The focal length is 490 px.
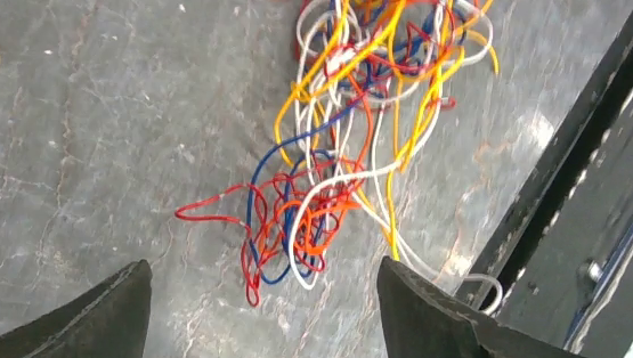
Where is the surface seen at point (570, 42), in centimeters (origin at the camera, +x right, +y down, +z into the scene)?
(15.6, -8.4, 32.2)

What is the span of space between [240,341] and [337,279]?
0.06 m

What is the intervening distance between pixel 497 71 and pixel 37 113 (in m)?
0.25

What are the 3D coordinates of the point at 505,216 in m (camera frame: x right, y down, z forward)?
(0.116, 0.023, 0.313)

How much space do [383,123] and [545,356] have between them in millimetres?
201

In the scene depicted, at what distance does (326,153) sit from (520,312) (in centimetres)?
17.1

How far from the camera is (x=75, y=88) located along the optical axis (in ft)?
0.70

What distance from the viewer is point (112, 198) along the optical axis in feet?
0.73

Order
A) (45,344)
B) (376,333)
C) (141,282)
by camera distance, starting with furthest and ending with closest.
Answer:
(376,333), (141,282), (45,344)

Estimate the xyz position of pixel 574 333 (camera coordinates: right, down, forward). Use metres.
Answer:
(0.170, 0.103, 0.335)

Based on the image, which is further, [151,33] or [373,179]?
[373,179]

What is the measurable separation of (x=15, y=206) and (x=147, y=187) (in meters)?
0.06

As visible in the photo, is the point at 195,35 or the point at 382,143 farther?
the point at 382,143

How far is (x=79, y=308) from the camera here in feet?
0.33

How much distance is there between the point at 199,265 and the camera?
239 millimetres

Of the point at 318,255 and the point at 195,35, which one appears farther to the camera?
the point at 318,255

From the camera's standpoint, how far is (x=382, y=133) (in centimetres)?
27.5

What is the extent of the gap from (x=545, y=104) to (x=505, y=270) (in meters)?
0.11

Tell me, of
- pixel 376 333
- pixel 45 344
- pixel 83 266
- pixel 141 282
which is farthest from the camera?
pixel 376 333

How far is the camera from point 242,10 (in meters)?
0.24

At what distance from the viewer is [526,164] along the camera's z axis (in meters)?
0.32

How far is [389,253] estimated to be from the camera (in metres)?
0.28

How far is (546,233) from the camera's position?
32.5cm
